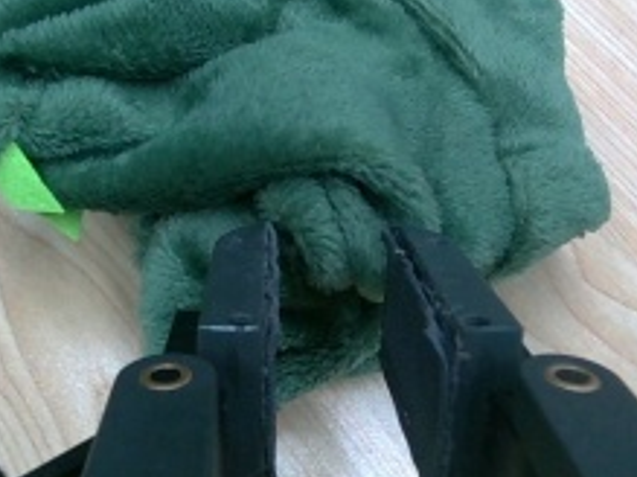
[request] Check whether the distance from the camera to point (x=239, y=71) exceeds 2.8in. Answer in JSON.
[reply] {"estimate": true}
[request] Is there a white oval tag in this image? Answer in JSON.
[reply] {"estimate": false}
